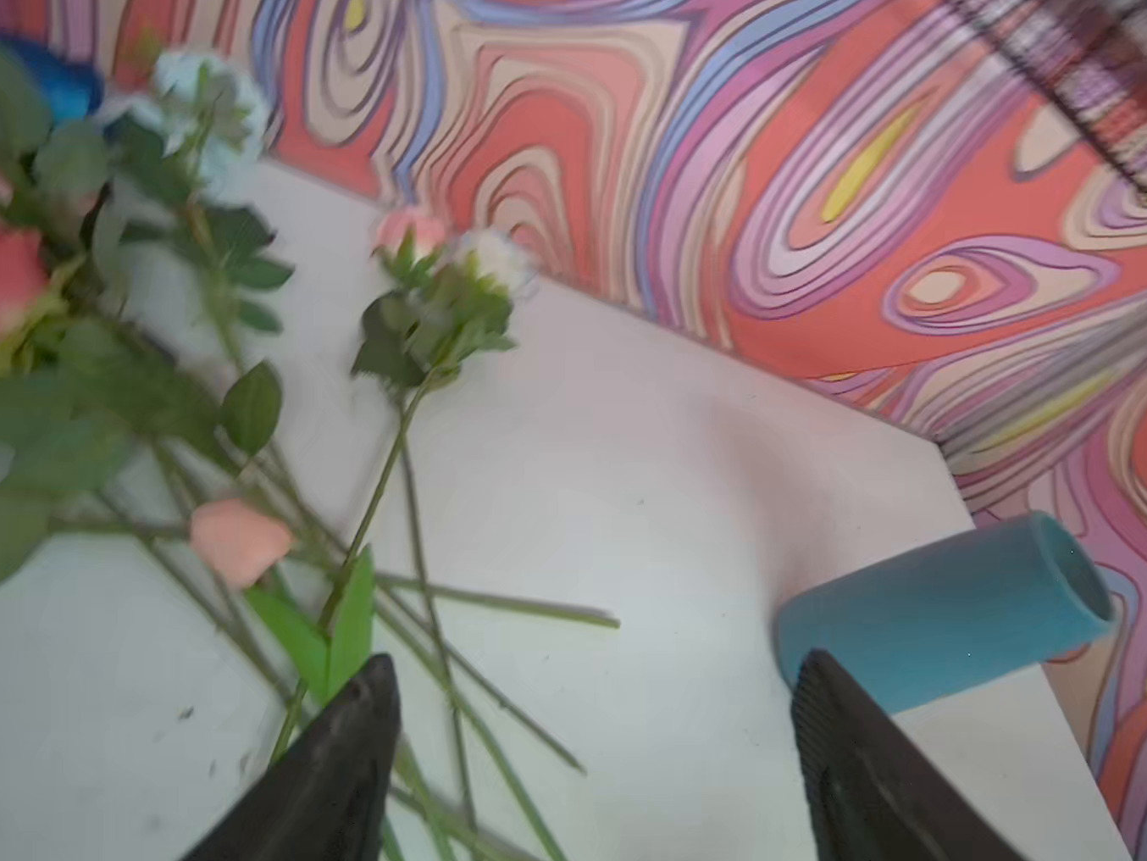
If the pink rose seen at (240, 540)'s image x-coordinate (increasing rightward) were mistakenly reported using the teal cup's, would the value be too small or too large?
too large
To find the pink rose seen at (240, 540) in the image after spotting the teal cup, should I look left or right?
left
